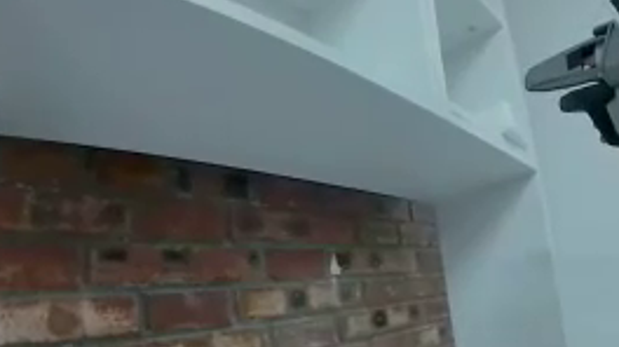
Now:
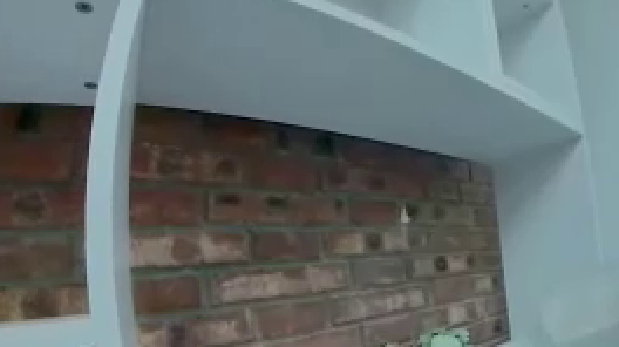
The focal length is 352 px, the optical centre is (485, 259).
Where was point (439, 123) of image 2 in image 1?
[371, 158]
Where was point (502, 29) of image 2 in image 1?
[447, 49]
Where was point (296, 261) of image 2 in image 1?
[201, 329]
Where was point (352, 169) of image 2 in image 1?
[270, 213]
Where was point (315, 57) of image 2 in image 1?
[203, 73]
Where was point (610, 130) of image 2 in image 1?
[566, 164]
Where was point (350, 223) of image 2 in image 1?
[267, 279]
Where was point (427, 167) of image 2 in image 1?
[360, 208]
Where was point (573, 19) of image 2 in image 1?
[523, 44]
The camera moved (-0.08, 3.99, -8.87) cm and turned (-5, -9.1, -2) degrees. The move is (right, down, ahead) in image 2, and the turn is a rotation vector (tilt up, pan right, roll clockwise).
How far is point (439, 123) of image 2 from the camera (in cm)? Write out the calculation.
In image 1: (371, 158)
Lens distortion: small
Corrected for the turn = (371, 158) rotated by (5, 9.1, 2) degrees = (432, 125)
Shift in x = 432 - 439 = -7 px, too small to triangulate
Estimated depth ≈ 55.0 cm
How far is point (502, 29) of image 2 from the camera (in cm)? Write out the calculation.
In image 1: (447, 49)
Lens distortion: too large to triangulate
Estimated depth ≈ 75.3 cm
